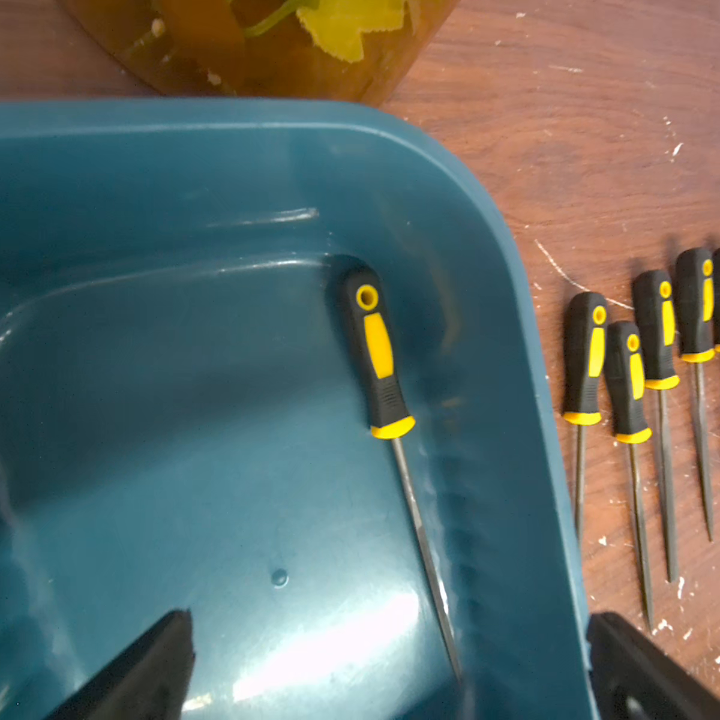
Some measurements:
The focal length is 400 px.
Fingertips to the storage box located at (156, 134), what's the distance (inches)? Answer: 4.2 inches.
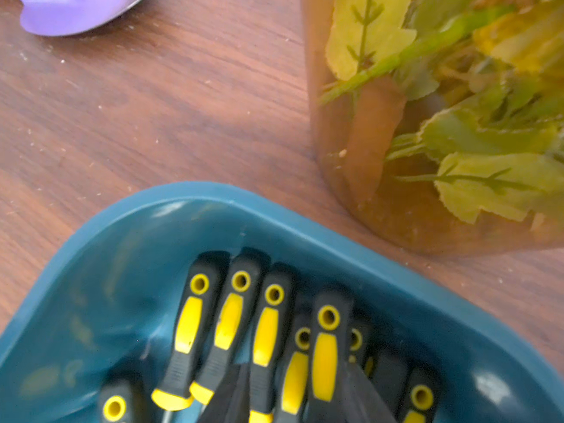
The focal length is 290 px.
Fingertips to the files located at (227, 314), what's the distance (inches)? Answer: 1.7 inches.
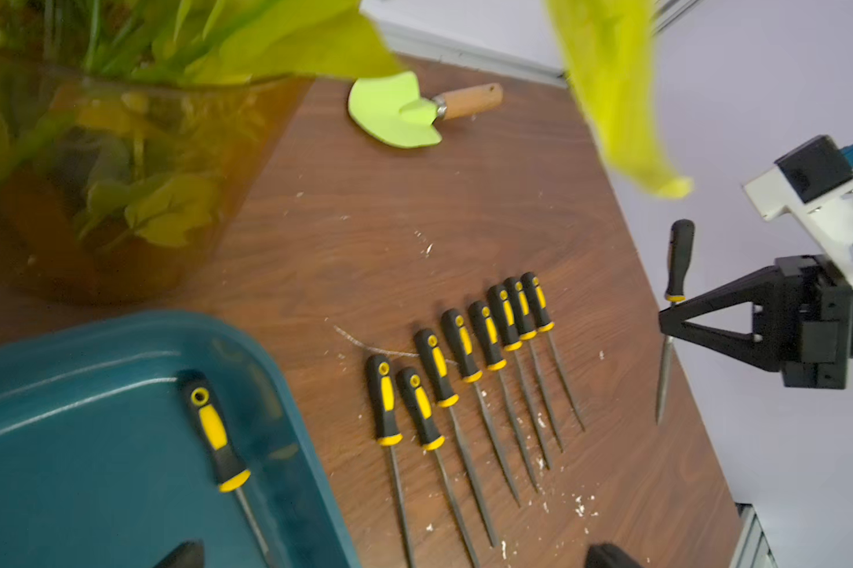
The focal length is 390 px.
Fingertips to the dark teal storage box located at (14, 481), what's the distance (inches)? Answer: 7.4 inches.
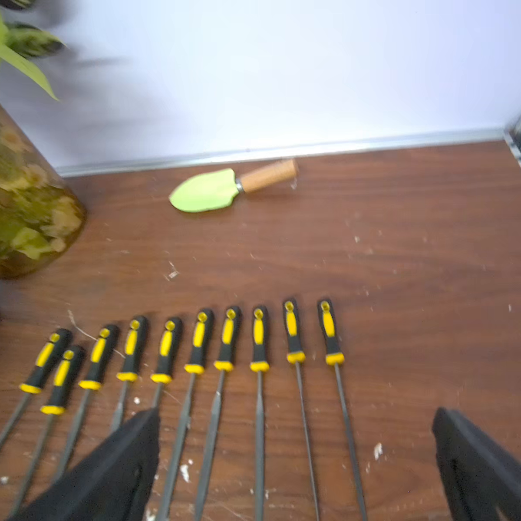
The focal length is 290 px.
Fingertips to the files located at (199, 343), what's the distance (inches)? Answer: 9.0 inches.
